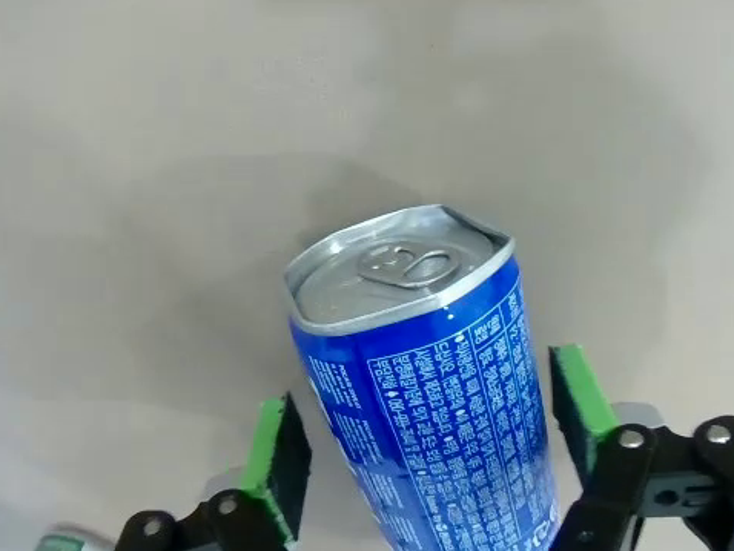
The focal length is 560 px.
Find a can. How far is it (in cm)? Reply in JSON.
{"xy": [412, 333], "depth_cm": 10.9}
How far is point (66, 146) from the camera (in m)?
0.133
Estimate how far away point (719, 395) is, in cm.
18.3
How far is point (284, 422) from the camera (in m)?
0.126
